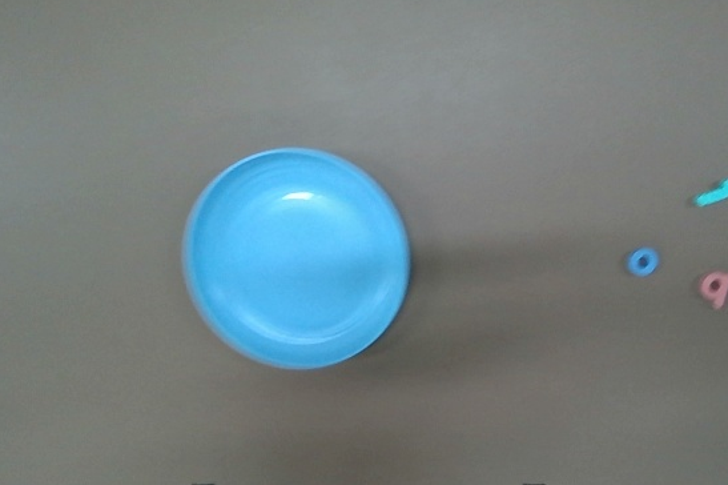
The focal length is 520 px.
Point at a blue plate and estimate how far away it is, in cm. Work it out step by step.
Position in the image: (297, 261)
Opposite edges: (184, 257), (409, 257)
Span in pixels = 409 - 184 = 225 px
Real span ~ 20.1 cm
Distance = focal length * real span / span in pixels = 520 * 20.1 / 225 = 46.5 cm
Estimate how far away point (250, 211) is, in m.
0.464
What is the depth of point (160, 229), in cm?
47.8
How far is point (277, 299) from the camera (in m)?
0.483
